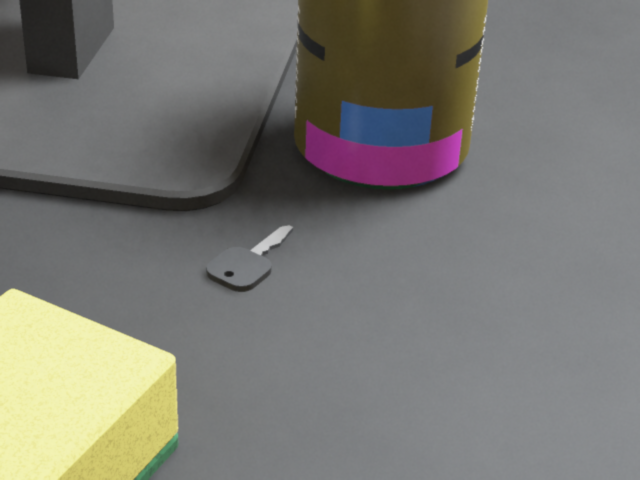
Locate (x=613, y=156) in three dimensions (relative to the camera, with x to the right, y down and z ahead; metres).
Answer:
(0.133, -0.038, 0.571)

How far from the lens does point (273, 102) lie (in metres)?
0.592

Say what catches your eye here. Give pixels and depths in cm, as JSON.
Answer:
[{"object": "key", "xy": [246, 263], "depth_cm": 49.1}]

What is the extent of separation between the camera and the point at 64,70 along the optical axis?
0.588m

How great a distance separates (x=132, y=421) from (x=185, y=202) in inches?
6.16

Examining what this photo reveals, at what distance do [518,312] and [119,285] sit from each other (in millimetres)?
152

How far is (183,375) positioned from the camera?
44.2 cm

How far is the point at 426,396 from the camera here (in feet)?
1.437

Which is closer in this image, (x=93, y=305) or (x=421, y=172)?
(x=93, y=305)

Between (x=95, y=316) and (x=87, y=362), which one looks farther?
(x=95, y=316)

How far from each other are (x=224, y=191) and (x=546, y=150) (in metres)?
0.152

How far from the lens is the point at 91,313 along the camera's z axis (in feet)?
1.534

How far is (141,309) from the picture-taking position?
471 mm

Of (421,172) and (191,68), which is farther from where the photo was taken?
(191,68)

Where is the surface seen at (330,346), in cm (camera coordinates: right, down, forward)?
(0.4, 3.9, 45.8)

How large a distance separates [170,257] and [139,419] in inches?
4.91

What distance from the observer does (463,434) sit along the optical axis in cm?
42.4

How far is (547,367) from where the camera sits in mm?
453
